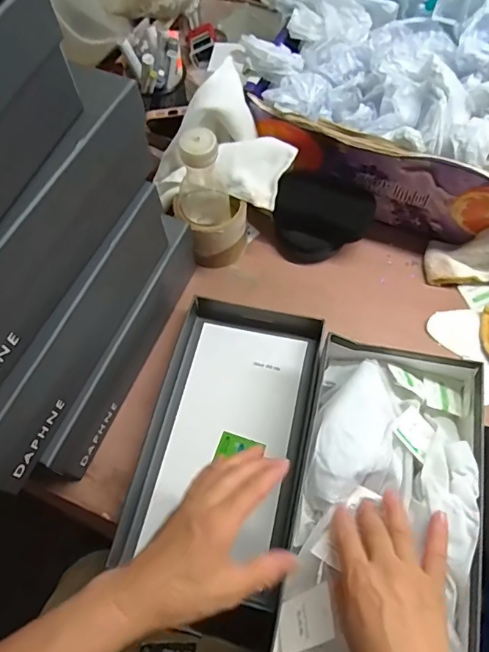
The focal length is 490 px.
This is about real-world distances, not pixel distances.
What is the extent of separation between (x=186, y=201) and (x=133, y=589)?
1.414ft

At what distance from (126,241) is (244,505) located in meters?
0.256

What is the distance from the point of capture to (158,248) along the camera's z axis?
1.759 ft

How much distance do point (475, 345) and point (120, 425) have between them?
0.427 metres

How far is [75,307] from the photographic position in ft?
1.366

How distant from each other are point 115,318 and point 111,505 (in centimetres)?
19.9

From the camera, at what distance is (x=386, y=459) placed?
45.7 centimetres

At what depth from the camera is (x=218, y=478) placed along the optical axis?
0.393m

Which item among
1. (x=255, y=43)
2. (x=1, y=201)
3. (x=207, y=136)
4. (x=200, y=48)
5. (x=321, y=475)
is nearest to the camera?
(x=1, y=201)

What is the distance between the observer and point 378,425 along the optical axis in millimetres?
462

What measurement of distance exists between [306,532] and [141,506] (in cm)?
17.5

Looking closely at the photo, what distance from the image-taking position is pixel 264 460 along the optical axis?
0.406 metres

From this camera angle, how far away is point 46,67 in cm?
31.9

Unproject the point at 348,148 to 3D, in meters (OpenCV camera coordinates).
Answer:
(0.122, -0.208, 0.572)

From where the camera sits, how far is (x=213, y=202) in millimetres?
620

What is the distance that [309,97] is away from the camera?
1.856 feet

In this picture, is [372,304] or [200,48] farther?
[200,48]

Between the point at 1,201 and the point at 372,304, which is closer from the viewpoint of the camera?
the point at 1,201

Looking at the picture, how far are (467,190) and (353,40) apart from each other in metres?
0.241

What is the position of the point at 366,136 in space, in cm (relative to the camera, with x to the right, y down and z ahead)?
(13.9, -21.6, 55.6)

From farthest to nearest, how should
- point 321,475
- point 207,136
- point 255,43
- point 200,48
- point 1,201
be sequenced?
point 200,48 > point 255,43 > point 207,136 > point 321,475 > point 1,201

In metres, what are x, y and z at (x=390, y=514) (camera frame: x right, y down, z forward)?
(0.124, 0.160, 0.418)

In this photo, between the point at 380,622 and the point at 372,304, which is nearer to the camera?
the point at 380,622
